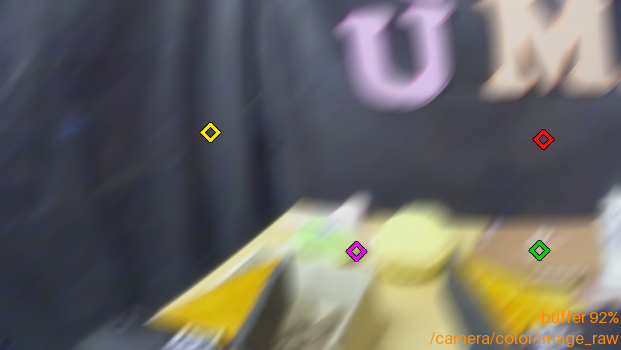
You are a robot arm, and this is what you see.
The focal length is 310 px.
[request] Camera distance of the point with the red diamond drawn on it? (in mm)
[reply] 616 mm
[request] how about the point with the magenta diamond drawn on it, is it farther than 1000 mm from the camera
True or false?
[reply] False
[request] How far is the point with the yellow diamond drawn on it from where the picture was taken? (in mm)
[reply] 912 mm
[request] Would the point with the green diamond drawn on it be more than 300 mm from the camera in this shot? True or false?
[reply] True
